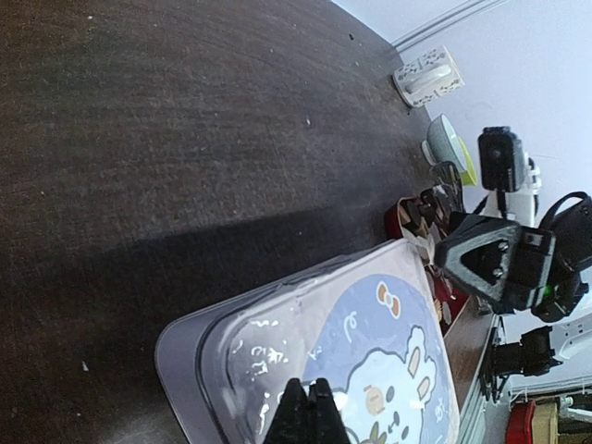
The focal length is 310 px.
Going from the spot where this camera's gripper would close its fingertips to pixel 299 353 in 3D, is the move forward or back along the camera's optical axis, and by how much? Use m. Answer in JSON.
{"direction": "forward", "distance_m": 0.019}

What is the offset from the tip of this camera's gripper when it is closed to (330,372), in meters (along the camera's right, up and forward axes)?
(0.010, -0.005, 0.026)

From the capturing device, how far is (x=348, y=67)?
0.388 metres

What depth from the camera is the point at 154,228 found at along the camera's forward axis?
0.143 meters

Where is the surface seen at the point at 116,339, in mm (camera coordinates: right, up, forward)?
(-83, -47, 114)

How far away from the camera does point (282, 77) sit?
0.263 metres

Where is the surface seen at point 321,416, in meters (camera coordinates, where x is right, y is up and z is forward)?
(0.004, -0.047, 0.069)

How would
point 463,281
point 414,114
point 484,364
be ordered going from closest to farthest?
point 463,281 < point 484,364 < point 414,114

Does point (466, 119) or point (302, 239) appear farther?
point (466, 119)

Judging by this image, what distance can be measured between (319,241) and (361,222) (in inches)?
2.69

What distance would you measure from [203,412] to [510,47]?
0.868m

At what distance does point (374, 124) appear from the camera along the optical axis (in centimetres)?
38.6

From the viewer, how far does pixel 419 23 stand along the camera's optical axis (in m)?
0.628

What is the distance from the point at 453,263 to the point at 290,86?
0.679 ft

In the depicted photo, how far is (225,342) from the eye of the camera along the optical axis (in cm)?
9.2

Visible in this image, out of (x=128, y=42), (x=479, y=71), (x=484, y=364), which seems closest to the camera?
(x=128, y=42)

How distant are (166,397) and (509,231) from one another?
24.8cm

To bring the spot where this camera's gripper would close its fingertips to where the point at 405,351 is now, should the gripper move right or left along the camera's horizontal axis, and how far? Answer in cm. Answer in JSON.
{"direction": "right", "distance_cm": 5.7}

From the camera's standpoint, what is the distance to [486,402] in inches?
17.76

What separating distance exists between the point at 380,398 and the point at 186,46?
0.254 m

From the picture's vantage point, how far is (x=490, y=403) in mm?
474

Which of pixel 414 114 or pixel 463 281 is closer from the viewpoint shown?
pixel 463 281

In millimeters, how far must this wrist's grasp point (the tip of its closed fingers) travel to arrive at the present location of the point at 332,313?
44

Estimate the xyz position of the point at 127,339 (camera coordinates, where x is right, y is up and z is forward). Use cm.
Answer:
(-7.9, -4.8, 11.8)

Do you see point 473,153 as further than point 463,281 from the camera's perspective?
Yes

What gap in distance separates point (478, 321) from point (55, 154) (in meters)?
0.647

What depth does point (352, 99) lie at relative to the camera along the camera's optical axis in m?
0.360
